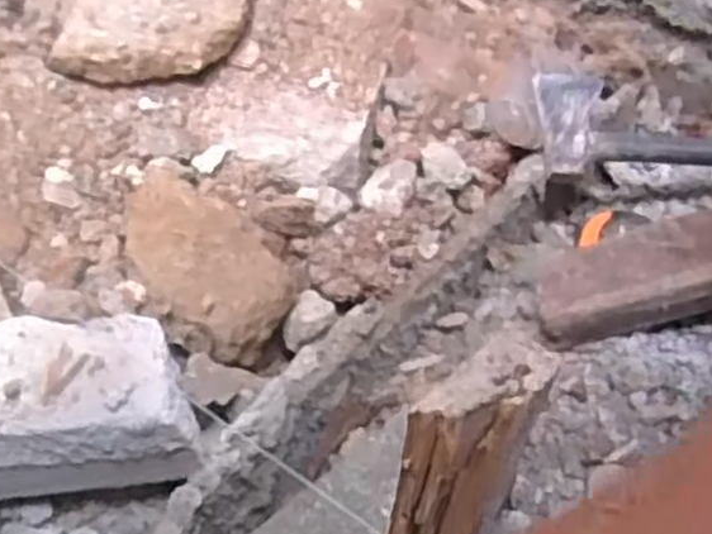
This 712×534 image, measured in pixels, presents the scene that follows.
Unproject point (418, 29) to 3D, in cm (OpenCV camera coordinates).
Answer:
(5.3, -20.2, 77.8)

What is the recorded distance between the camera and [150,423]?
50.6cm

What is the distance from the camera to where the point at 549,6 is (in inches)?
34.94

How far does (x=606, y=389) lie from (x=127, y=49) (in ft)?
1.389

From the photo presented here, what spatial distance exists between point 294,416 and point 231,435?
0.153 feet

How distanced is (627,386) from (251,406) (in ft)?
0.847

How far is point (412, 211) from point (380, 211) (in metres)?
0.035

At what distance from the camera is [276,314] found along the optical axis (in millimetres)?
607

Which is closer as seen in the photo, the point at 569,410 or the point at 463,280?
the point at 569,410

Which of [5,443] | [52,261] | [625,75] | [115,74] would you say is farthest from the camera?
[625,75]

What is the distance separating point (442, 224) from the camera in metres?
0.694

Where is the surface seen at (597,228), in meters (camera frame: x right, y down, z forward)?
(0.179, -0.029, 0.694)

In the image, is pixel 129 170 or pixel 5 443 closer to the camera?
pixel 5 443

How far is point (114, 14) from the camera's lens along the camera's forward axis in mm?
697

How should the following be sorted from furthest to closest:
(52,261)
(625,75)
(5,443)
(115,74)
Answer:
(625,75)
(115,74)
(52,261)
(5,443)

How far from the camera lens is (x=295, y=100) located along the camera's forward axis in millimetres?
706

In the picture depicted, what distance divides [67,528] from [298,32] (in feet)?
1.375

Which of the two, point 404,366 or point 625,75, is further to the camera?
point 625,75

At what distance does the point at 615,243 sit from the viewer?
25.90 inches

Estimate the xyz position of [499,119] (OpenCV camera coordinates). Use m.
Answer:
(0.114, -0.117, 0.734)

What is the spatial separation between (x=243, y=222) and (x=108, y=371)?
5.88 inches

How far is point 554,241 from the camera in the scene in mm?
750

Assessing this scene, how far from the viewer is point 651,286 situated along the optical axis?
637mm
